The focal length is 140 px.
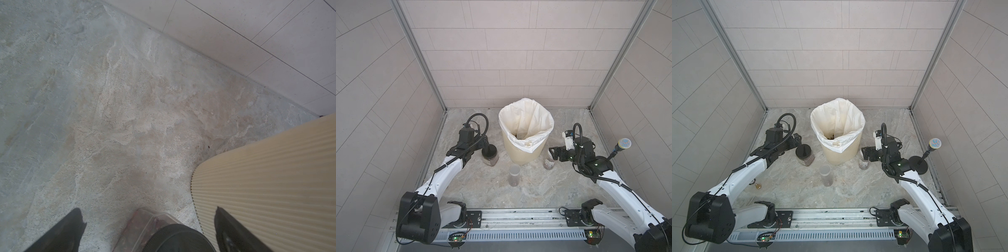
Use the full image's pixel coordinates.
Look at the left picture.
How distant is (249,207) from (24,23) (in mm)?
438

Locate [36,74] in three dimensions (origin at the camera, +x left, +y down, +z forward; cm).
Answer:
(21.5, -7.9, 20.8)

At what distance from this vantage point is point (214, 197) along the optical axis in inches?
8.69

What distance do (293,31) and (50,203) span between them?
24.94 inches

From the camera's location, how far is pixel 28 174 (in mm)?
163

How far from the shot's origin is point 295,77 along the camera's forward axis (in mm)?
547

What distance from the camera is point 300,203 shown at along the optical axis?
13.5cm

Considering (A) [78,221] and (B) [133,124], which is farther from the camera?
(B) [133,124]

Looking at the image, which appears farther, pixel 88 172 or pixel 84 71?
pixel 84 71

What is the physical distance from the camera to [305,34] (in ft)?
1.420

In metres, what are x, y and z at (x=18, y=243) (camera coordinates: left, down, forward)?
(0.176, 0.130, 0.138)

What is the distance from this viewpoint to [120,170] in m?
0.222

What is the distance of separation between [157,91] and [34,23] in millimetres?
256

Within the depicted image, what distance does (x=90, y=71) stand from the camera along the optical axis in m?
0.255

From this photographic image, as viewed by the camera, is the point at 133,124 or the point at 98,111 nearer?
the point at 98,111

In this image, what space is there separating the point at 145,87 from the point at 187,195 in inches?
8.67

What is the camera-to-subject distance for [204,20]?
399 mm

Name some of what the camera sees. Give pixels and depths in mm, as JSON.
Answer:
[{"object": "black-lidded jar", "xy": [178, 239], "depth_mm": 123}]
